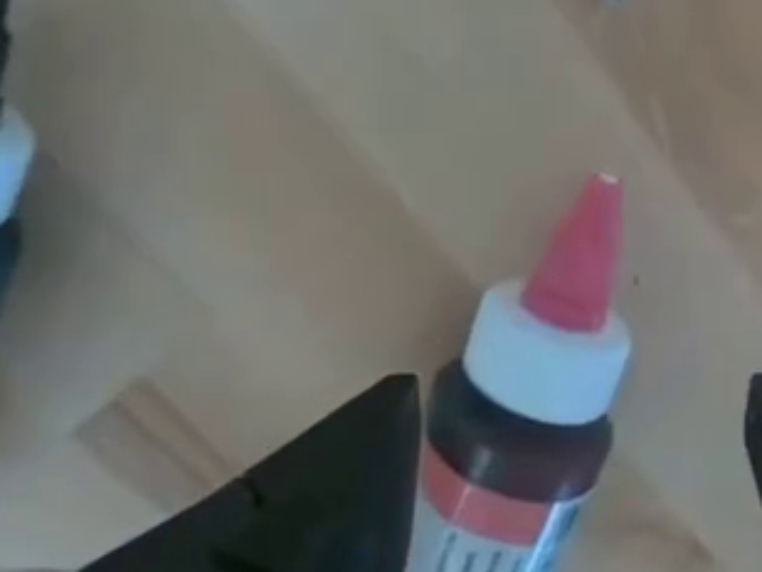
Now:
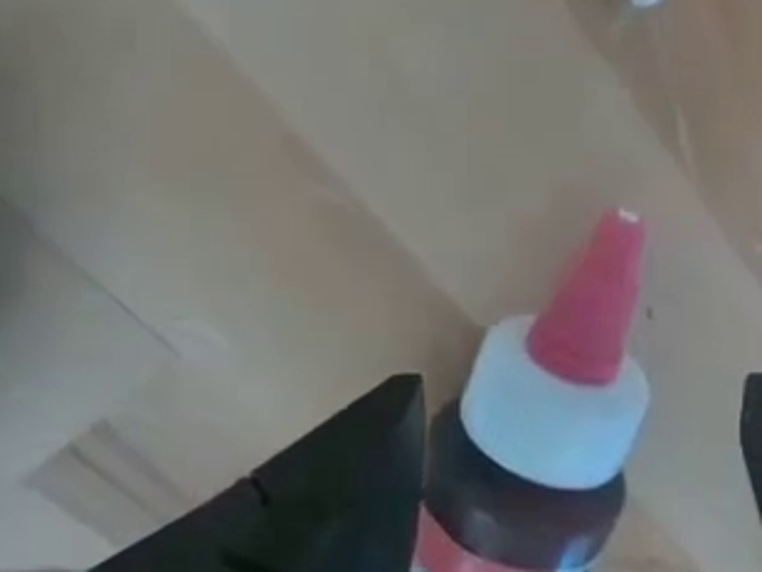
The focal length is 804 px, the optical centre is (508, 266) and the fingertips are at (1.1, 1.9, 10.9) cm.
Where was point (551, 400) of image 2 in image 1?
[544, 347]
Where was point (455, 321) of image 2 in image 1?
[456, 282]
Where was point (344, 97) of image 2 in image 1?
[360, 80]
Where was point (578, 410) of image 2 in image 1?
[568, 354]
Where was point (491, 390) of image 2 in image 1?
[491, 342]
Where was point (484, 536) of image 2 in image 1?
[485, 469]
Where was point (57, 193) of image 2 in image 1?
[113, 167]
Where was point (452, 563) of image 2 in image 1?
[455, 495]
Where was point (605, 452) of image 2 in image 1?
[593, 391]
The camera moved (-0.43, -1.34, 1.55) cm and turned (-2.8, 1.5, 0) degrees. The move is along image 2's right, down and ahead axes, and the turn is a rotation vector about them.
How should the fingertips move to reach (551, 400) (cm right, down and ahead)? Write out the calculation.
Same point in image 1: (544, 347)
Lens distortion: small
With the camera's turn undone = (544, 347) rotated by (2.8, -1.5, 0) degrees = (523, 307)
Shift in y = 307 - 400 = -93 px
Pixels from centre = 307 - 266 = 41 px
Depth = (focal length * move down - pixels from centre * move ahead) / shift = (804 * (-1.34) - 41 * 1.55) / (-93) = (-1077.36 - 63.55) / (-93) = -1140.91 / (-93) = 12.3 cm
Right of the camera = (x - centre x) * depth / focal length = (551 - 508) * 12.3 / 804 = 0.7 cm
Down from the camera = (y - centre y) * depth / focal length = (400 - 266) * 12.3 / 804 = 2.1 cm
From the fingertips = (right, down, depth) - fingertips = (0.7, 2.1, 12.3) - (1.1, 1.9, 10.9) = (-0.4, 0.2, 1.4) cm
Between the fingers? maybe
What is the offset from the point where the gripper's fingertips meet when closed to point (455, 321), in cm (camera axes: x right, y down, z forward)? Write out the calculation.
Same point in image 1: (456, 282)
Lens distortion: small
With the camera's turn undone = (456, 282) rotated by (2.8, -1.5, 0) degrees = (435, 243)
Shift in y = 243 - 321 = -78 px
Pixels from centre = 243 - 266 = -23 px
Depth = (focal length * move down - pixels from centre * move ahead) / shift = (804 * (-1.34) - (-23) * 1.55) / (-78) = (-1077.36 - (-35.65)) / (-78) = -1041.71 / (-78) = 13.4 cm
Right of the camera = (x - centre x) * depth / focal length = (455 - 508) * 13.4 / 804 = -0.9 cm
Down from the camera = (y - centre y) * depth / focal length = (321 - 266) * 13.4 / 804 = 0.9 cm
From the fingertips = (right, down, depth) - fingertips = (-0.9, 0.9, 13.4) - (1.1, 1.9, 10.9) = (-2.0, -1.0, 2.5) cm
Between the fingers? no
